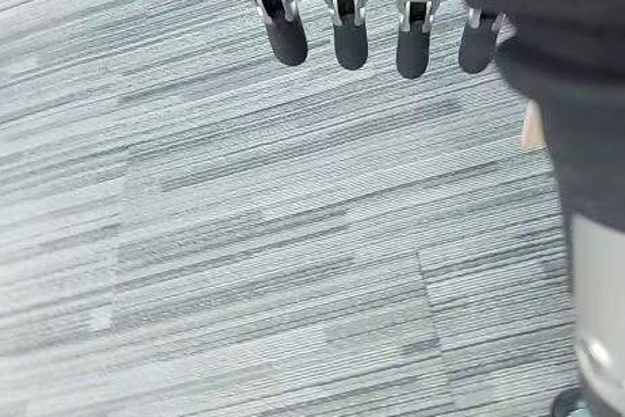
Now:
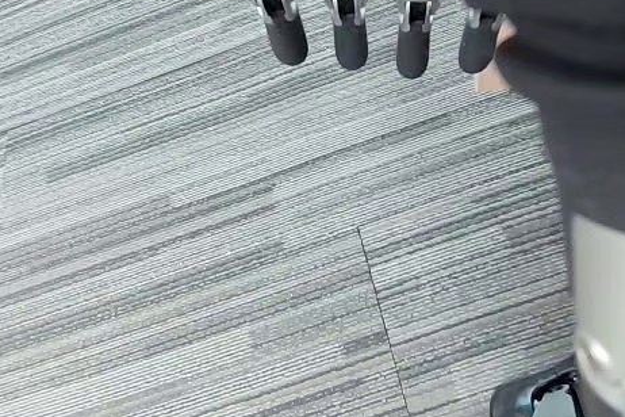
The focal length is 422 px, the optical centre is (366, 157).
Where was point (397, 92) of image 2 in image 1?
[453, 140]
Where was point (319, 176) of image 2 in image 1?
[385, 205]
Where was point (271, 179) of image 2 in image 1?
[345, 204]
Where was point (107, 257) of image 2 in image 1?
[209, 257]
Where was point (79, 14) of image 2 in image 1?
[191, 54]
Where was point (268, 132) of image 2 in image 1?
[344, 164]
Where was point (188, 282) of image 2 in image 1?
[275, 283]
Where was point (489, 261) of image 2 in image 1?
[527, 289]
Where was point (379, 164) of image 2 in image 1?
[436, 199]
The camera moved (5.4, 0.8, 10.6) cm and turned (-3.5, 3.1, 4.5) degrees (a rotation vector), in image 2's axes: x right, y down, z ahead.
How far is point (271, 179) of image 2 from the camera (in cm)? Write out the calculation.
In image 1: (345, 204)
Lens distortion: small
Corrected for the turn = (345, 204) rotated by (3.5, -3.1, -4.5) degrees = (325, 181)
Disparity in x = 325 - 271 = 54 px
Pixels from centre = 325 - 366 = -41 px
Depth = (focal length * move right - pixels from centre * move ahead) / disparity = (422 * 5.4 - (-41) * 10.6) / 54 = (2278.8 - (-434.6)) / 54 = 2713.4 / 54 = 50.2 cm
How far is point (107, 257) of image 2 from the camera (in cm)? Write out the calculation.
In image 1: (209, 257)
Lens distortion: small
Corrected for the turn = (209, 257) rotated by (3.5, -3.1, -4.5) degrees = (192, 245)
Disparity in x = 192 - 107 = 85 px
Pixels from centre = 192 - 366 = -174 px
Depth = (focal length * move right - pixels from centre * move ahead) / disparity = (422 * 5.4 - (-174) * 10.6) / 85 = (2278.8 - (-1844.4)) / 85 = 4123.2 / 85 = 48.5 cm
